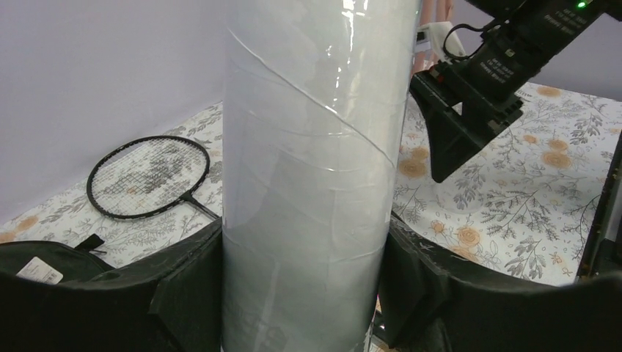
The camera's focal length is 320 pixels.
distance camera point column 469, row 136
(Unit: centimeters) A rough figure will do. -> approx. 31 cm
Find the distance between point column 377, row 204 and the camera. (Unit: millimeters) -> approx. 97 mm
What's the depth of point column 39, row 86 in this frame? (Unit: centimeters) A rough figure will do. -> approx. 49 cm
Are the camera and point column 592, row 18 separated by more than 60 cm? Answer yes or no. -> no
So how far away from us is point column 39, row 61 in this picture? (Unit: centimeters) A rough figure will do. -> approx. 48 cm
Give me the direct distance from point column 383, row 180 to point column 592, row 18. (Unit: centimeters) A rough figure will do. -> approx. 27 cm
